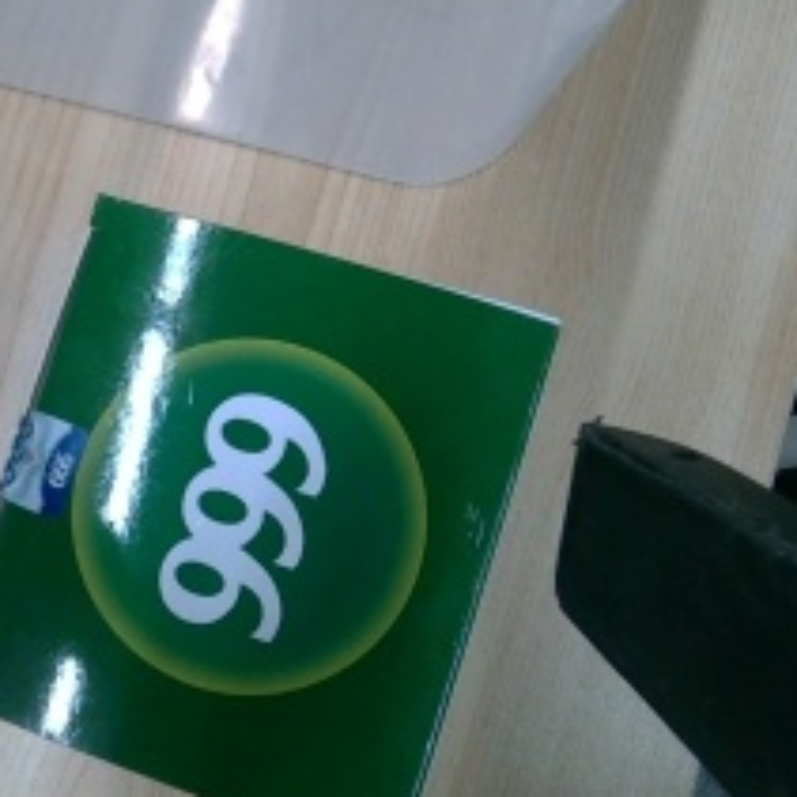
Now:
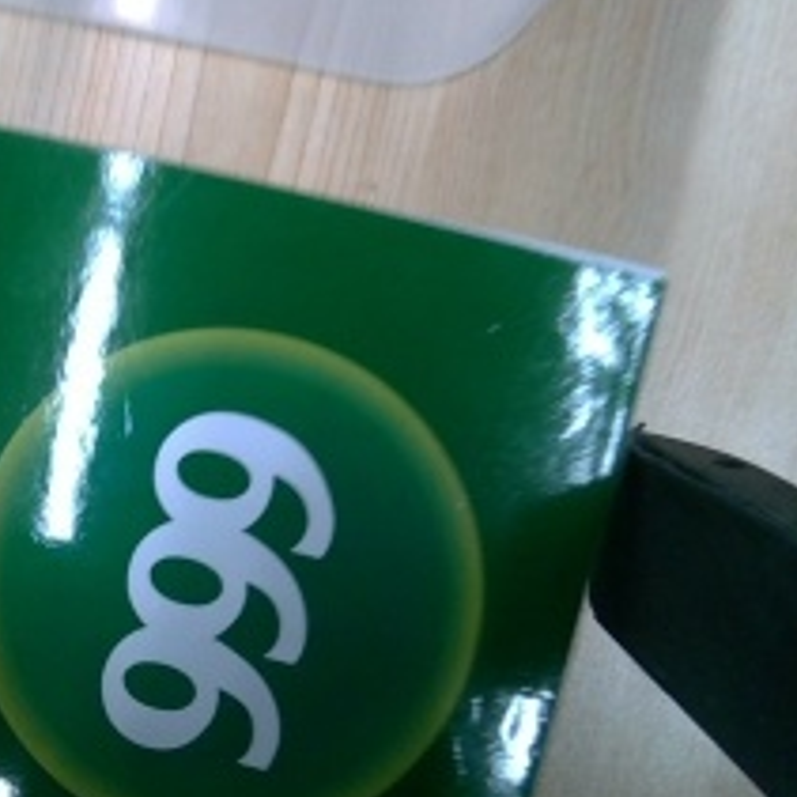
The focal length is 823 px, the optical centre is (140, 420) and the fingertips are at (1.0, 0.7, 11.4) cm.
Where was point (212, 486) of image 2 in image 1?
[244, 443]
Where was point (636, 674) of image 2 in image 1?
[594, 660]
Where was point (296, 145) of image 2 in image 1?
[327, 226]
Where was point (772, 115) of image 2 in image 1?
[706, 224]
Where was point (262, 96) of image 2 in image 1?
[302, 187]
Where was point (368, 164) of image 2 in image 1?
[383, 244]
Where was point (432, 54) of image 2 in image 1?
[437, 163]
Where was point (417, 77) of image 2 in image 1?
[425, 179]
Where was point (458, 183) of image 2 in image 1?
[454, 262]
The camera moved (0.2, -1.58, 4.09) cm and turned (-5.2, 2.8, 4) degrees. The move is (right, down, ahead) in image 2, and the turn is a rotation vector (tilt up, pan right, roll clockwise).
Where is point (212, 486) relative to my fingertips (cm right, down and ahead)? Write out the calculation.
Match in image 1: (244, 443)
Lens distortion: small
Without the rotation = (244, 443) rotated by (5.2, -2.8, -4) degrees = (202, 362)
Shift in y = 362 − 486 = -124 px
Pixels from centre = 362 − 420 = -58 px
Depth = (focal length × move down − pixels from centre × move ahead) / shift = (823 × (-1.58) − (-58) × 4.09) / (-124) = (-1300.34 − (-237.22)) / (-124) = -1063.12 / (-124) = 8.6 cm
Right of the camera = (x − centre x) × depth / focal length = (212 − 140) × 8.6 / 823 = 0.8 cm
Down from the camera = (y − centre y) × depth / focal length = (486 − 420) × 8.6 / 823 = 0.7 cm
From the fingertips = (right, down, depth) − fingertips = (0.8, 0.7, 8.6) − (1.0, 0.7, 11.4) = (-0.2, 0.0, -2.8) cm
If I closed now, would that point be between the fingertips? maybe
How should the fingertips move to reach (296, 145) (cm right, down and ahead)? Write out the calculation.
Match in image 1: (327, 226)
Lens distortion: small
Without the rotation = (327, 226) rotated by (5.2, -2.8, -4) degrees = (273, 136)
Shift in x = 273 − 296 = -23 px
Pixels from centre = 273 − 140 = 133 px
Depth = (focal length × move right − pixels from centre × move ahead) / shift = (823 × 0.2 − 133 × 4.09) / (-23) = (164.6 − 543.97) / (-23) = -379.37 / (-23) = 16.5 cm
Right of the camera = (x − centre x) × depth / focal length = (296 − 140) × 16.5 / 823 = 3.1 cm
Down from the camera = (y − centre y) × depth / focal length = (145 − 420) × 16.5 / 823 = -5.5 cm
From the fingertips = (right, down, depth) − fingertips = (3.1, -5.5, 16.5) − (1.0, 0.7, 11.4) = (2.1, -6.2, 5.1) cm
If I closed now, would that point be between the fingertips? no
